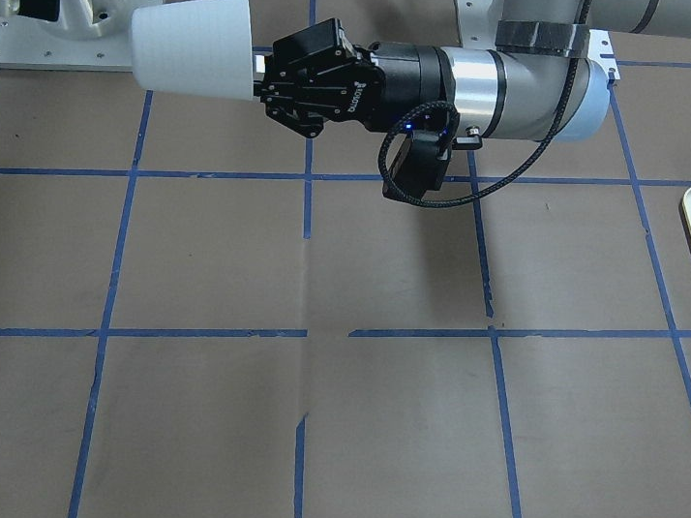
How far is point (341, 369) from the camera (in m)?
0.83
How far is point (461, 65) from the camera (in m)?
0.55
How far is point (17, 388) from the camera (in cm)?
80.0
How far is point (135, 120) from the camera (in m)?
1.00
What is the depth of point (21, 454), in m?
0.77
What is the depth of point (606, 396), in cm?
82.9
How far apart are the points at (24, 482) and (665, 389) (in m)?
0.76
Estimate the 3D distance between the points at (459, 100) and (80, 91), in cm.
71.0
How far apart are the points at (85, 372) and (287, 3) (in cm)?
68.1
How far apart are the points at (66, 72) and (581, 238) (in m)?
0.81
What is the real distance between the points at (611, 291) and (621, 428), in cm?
18.3
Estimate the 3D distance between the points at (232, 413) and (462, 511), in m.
0.28
